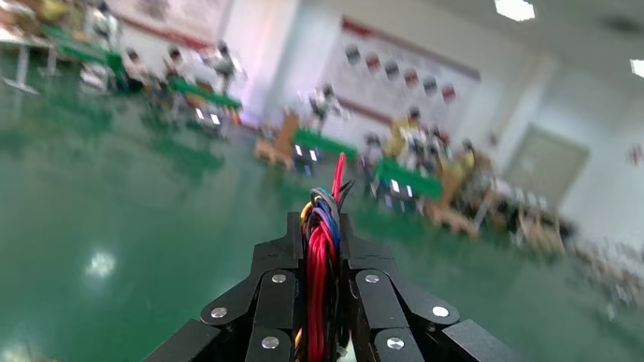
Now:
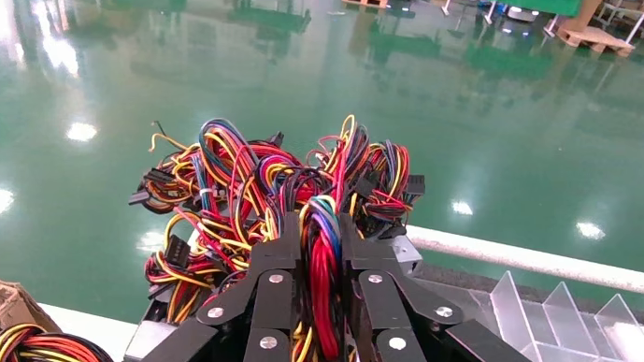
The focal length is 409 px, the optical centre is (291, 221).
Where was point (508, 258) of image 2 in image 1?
out of view
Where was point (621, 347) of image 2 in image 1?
out of view
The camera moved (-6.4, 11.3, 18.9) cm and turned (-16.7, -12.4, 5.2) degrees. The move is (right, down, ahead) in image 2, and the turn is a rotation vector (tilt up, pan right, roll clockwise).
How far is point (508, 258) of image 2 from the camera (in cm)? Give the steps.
Match in image 1: out of view, so can't triangulate
Depth ≈ 50.0 cm
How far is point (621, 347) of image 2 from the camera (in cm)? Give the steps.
Match in image 1: out of view, so can't triangulate
Depth ≈ 48.3 cm
